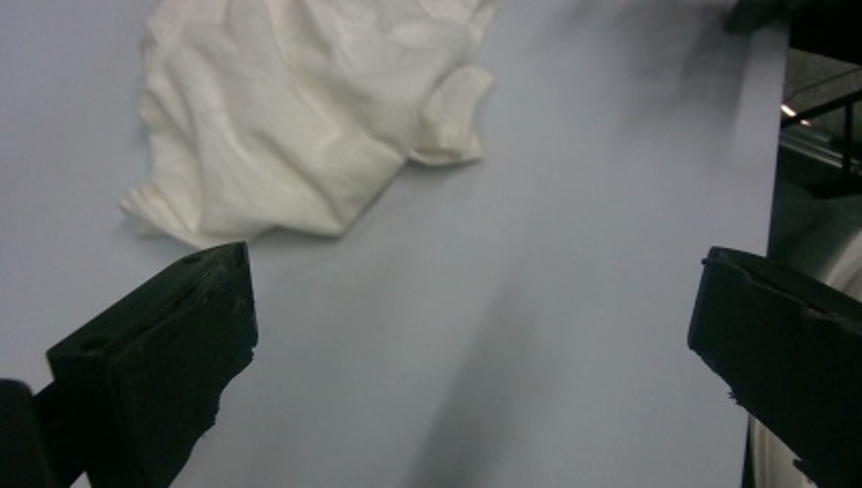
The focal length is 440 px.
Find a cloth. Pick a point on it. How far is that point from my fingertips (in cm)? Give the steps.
Where the fingertips would meet: pixel (468, 273), depth ~ 11.4 cm
Cloth: pixel (305, 112), depth ~ 19.5 cm
Ahead = object depth - fingertip depth = 19.5 - 11.4 = 8.1 cm
Right of the fingertips ~ -6.5 cm
Down from the fingertips ~ -6.6 cm
Straight-line distance = sqrt(ahead**2 + right**2 + down**2) = sqrt(8.1**2 + (-6.5)**2 + (-6.6)**2) = 12.3 cm
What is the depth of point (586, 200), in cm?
23.0
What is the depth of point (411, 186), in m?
0.23
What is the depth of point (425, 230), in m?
0.22
